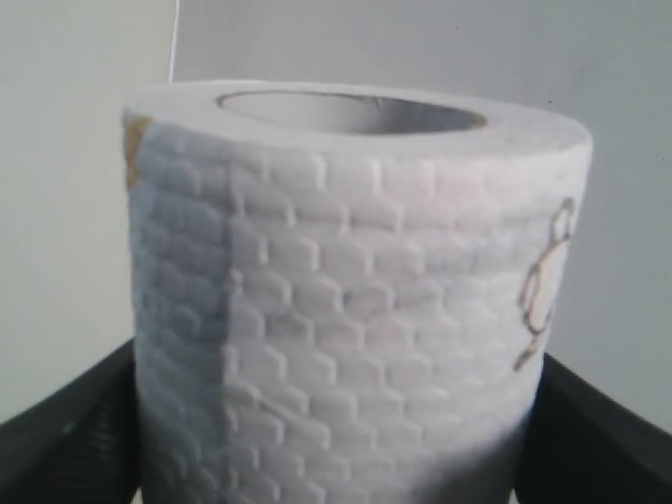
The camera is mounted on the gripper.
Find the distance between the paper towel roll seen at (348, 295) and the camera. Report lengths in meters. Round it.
0.06m.
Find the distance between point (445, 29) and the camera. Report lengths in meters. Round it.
0.54m.
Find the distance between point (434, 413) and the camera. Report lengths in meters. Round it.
0.07m.
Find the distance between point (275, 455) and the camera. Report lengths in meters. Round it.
0.07m.
